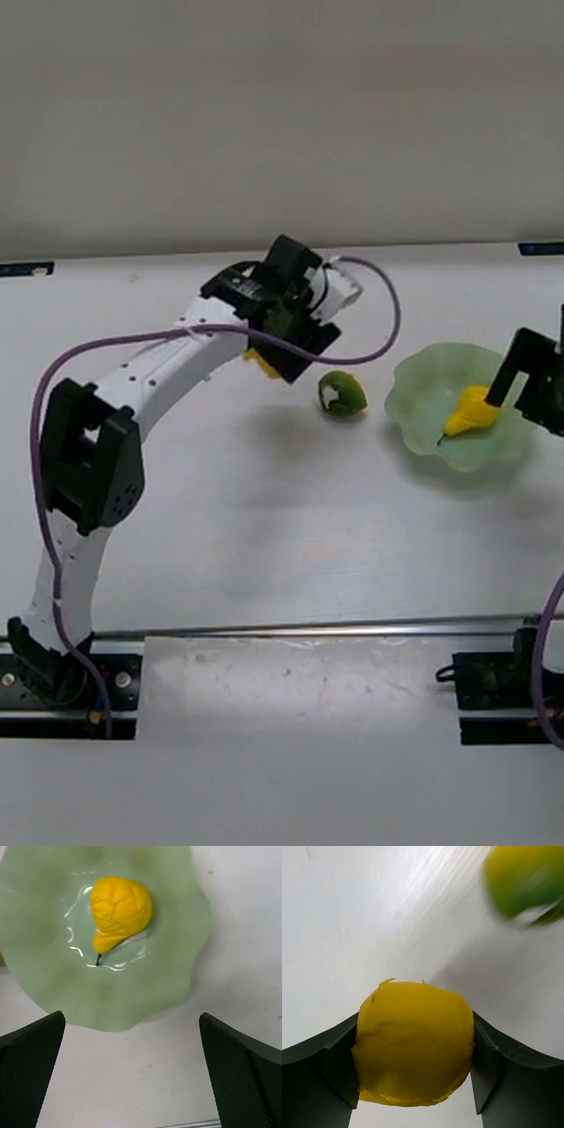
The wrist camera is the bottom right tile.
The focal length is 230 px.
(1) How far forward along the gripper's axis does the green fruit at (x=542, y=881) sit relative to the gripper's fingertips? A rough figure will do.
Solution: approximately 7 centimeters
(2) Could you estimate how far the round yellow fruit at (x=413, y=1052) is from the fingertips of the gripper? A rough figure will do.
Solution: approximately 5 centimeters
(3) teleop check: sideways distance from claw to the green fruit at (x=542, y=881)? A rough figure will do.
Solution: 8 centimeters right
